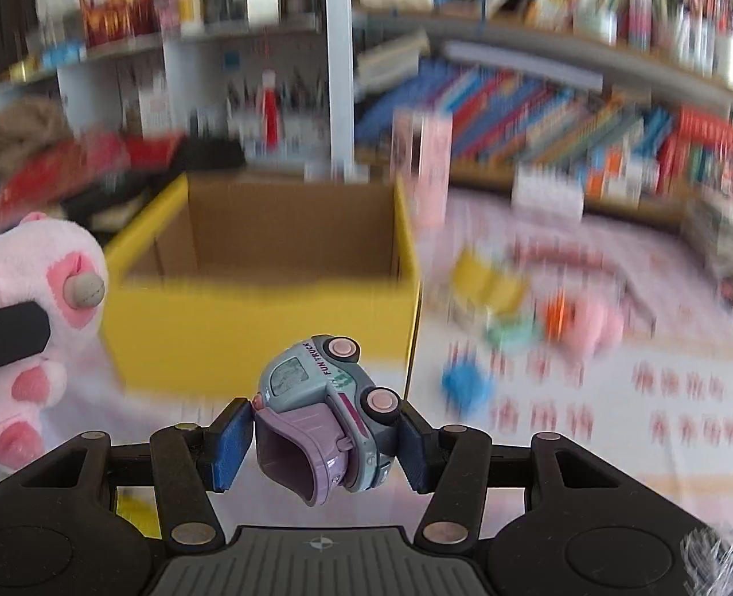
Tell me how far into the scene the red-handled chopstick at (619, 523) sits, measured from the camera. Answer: I can't spot any red-handled chopstick.
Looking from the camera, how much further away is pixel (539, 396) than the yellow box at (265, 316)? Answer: about 74 mm
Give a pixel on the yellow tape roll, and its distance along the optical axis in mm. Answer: (485, 279), 388 mm
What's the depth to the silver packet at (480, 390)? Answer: There isn't a silver packet in this view.
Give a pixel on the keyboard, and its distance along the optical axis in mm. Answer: I can't spot any keyboard.
